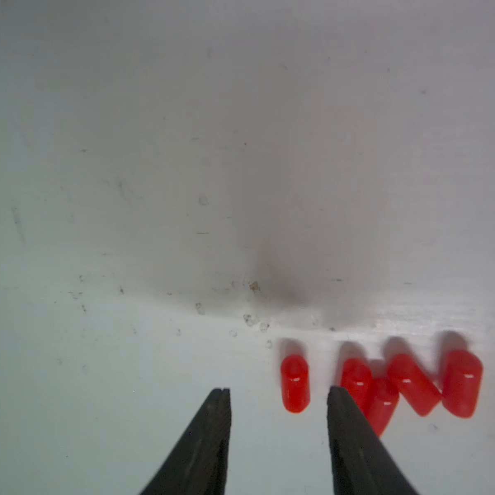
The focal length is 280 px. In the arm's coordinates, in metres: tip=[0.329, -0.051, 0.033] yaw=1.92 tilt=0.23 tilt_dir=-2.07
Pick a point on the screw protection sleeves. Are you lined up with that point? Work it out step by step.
Screw protection sleeves: pixel (295, 388)
Going straight down, the gripper lands at: (288, 360)
Gap right in the picture ≈ 0.004 m
Gap up in the picture ≈ -0.010 m
Picture right, in the arm's axes = (cos(yaw), sin(yaw)) = (cos(1.92), sin(1.92)) = (-0.342, 0.940)
Picture up, in the arm's axes = (-sin(yaw), cos(yaw)) = (-0.940, -0.342)
Move = gap right × picture right + gap up × picture up = 0.004 × (-0.342, 0.940) + (-0.010) × (-0.940, -0.342) = (0.008, 0.007) m
Goal = tip + move = (0.329, -0.051) + (0.008, 0.007) = (0.337, -0.044) m
Distance to move = √(0.008² + 0.007²) = 0.011 m
Lined up (within 0.02 m)? 0.011 < 0.02, so yes
